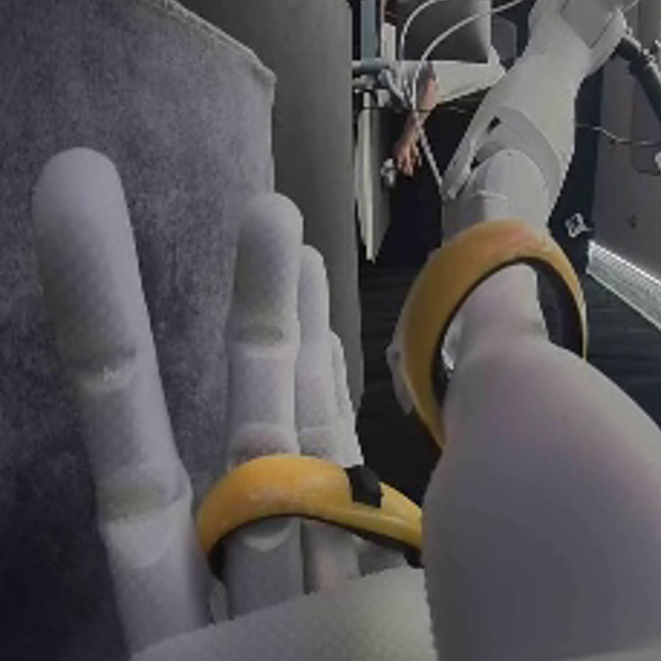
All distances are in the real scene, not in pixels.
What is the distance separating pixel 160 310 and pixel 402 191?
2428 mm

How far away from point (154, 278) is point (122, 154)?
44mm

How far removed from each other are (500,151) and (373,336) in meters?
1.475

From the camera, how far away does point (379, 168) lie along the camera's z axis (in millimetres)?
1775

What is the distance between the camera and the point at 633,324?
5.445 feet

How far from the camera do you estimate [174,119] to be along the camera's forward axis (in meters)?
0.174

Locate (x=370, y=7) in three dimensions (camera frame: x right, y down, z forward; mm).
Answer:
(88, -857, 1142)

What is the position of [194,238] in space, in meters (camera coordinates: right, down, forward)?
(-0.070, -0.038, 0.197)

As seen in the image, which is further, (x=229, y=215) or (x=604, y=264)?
(x=604, y=264)

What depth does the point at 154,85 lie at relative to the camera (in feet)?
0.516

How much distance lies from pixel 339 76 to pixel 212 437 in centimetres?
48.1

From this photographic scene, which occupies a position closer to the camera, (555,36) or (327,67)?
(555,36)

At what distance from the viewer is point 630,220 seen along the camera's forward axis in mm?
1829

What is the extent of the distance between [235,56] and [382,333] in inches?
62.10

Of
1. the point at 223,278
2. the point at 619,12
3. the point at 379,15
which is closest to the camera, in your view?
the point at 223,278

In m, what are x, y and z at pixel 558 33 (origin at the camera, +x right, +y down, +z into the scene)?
(0.244, -0.290, 0.355)

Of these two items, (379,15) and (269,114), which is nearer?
(269,114)

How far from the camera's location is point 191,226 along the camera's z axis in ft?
0.637

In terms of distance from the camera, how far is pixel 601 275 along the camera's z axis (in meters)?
2.090

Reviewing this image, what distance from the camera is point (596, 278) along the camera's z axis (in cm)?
217.3

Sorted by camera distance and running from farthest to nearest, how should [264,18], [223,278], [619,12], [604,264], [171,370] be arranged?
[604,264], [619,12], [264,18], [223,278], [171,370]

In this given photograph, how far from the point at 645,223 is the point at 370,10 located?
175.4cm

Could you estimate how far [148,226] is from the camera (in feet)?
0.528
